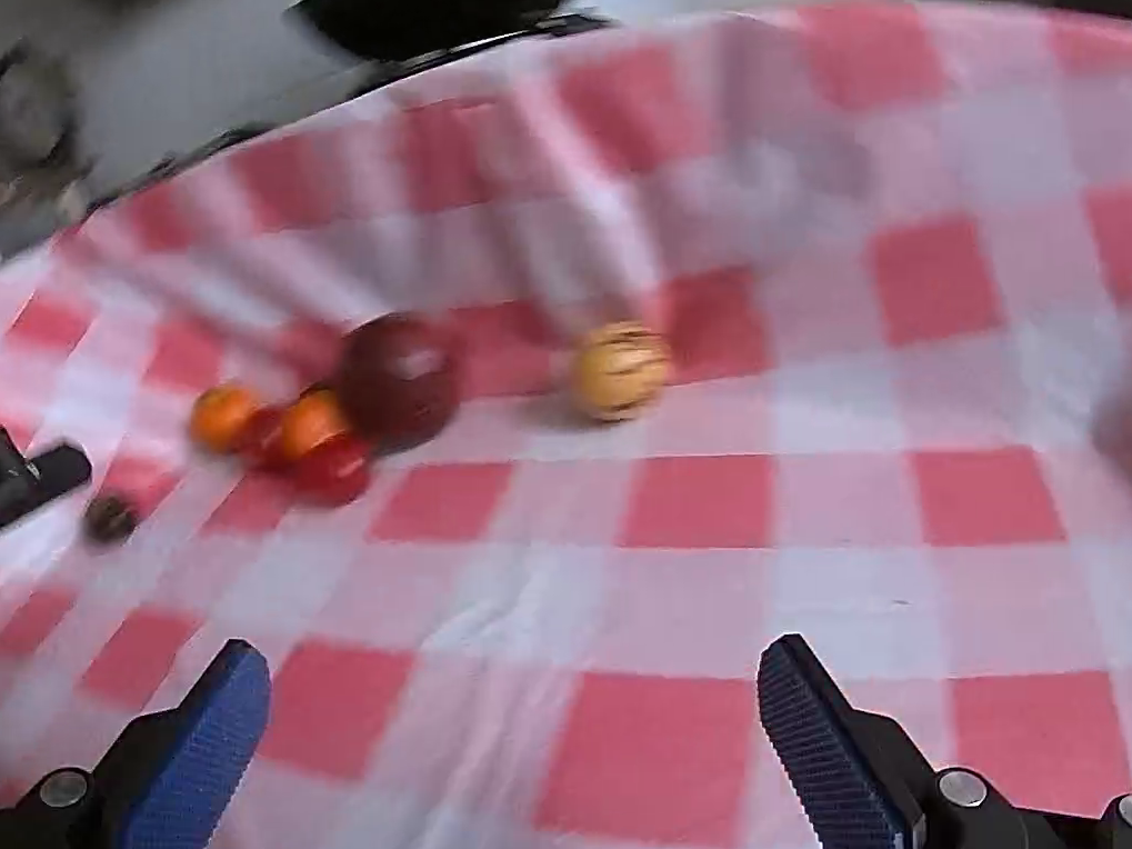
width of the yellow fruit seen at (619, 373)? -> 5.2 cm
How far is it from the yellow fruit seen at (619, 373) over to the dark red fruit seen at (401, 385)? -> 10.1 cm
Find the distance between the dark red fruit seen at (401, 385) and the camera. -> 31.9 cm
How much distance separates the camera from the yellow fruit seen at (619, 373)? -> 29.4 cm
